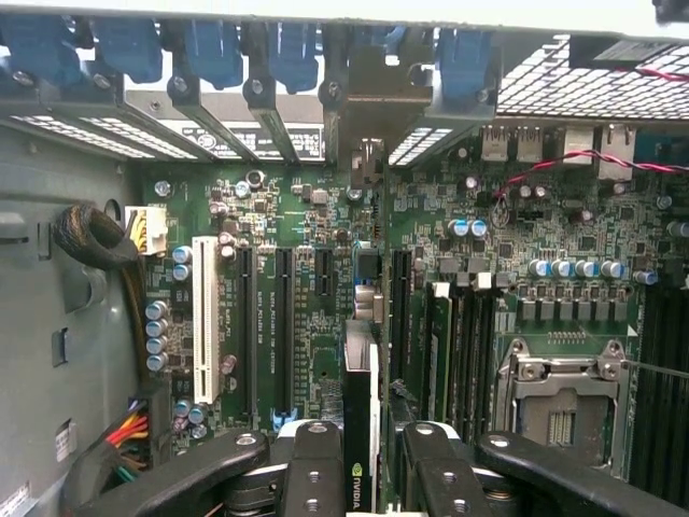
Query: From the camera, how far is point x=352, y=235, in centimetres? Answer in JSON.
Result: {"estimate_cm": 22.7}
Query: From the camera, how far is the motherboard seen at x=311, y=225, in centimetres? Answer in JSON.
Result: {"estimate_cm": 22.6}
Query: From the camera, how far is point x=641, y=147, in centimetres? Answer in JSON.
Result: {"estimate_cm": 21.9}
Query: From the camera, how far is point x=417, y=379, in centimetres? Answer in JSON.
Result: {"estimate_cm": 23.3}
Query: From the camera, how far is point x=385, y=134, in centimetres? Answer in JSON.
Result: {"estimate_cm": 13.7}
